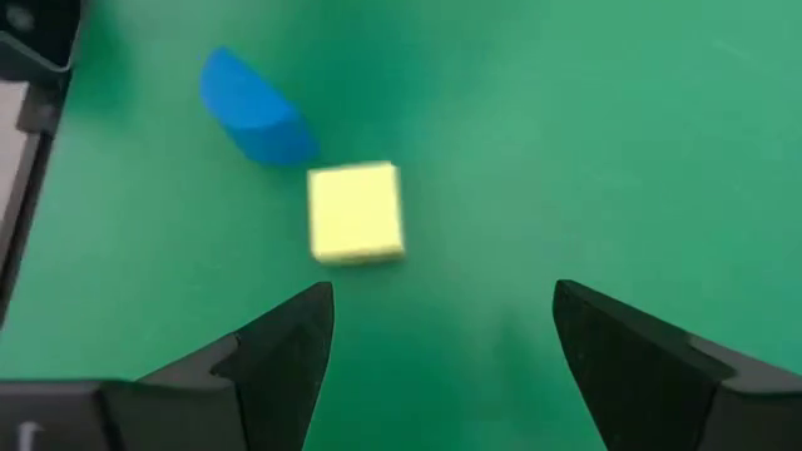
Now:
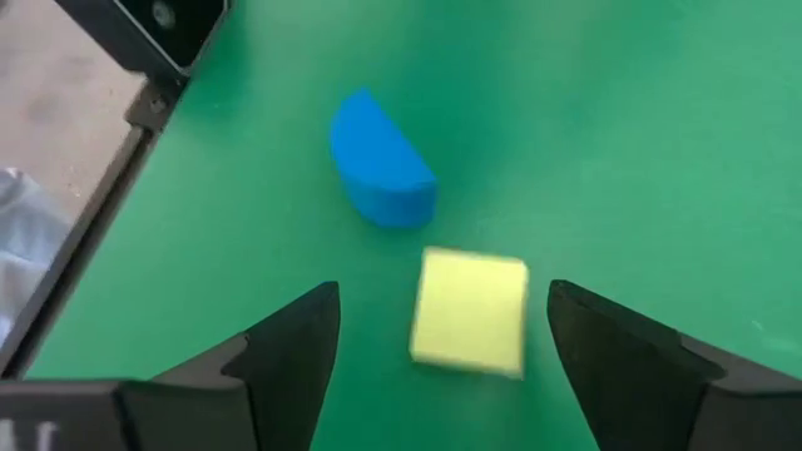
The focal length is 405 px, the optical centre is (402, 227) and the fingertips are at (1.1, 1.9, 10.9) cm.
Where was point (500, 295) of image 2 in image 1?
[376, 192]
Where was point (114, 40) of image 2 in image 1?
out of view
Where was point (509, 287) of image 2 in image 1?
[382, 184]
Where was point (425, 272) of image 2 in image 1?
[312, 190]
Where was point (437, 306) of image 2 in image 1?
[327, 213]
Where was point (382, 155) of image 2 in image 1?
[250, 100]
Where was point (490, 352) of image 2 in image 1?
[375, 237]
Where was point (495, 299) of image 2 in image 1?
[373, 196]
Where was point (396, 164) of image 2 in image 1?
[261, 105]
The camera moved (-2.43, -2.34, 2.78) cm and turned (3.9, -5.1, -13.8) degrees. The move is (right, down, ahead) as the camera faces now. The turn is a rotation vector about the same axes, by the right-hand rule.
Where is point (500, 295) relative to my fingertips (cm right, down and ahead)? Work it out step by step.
Same point in image 1: (376, 192)
Lens distortion: small
Corrected for the turn = (376, 192) rotated by (-3.9, 5.1, 13.8) degrees = (418, 219)
Shift in x = 418 - 500 = -82 px
Pixels from centre = 418 - 402 = 16 px
Depth = (focal length * move right - pixels from centre * move ahead) / shift = (405 * (-2.43) - 16 * 2.78) / (-82) = (-984.15 - 44.48) / (-82) = -1028.63 / (-82) = 12.5 cm
Right of the camera = (x - centre x) * depth / focal length = (500 - 402) * 12.5 / 405 = 3.0 cm
Down from the camera = (y - centre y) * depth / focal length = (295 - 227) * 12.5 / 405 = 2.1 cm
From the fingertips = (right, down, depth) - fingertips = (3.0, 2.1, 12.5) - (1.1, 1.9, 10.9) = (1.9, 0.2, 1.6) cm
Would closing now pinch that exact spot? maybe
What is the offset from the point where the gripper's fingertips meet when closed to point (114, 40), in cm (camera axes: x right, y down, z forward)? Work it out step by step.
Same point in image 1: out of view, so can't triangulate
Estimated depth ~ 15.0 cm
Right of the camera ~ -10.8 cm
Down from the camera ~ -7.0 cm
From the fingertips = (right, down, depth) - fingertips = (-10.8, -7.0, 15.0) - (1.1, 1.9, 10.9) = (-11.9, -8.9, 4.1) cm
Would closing now pinch that exact spot? no
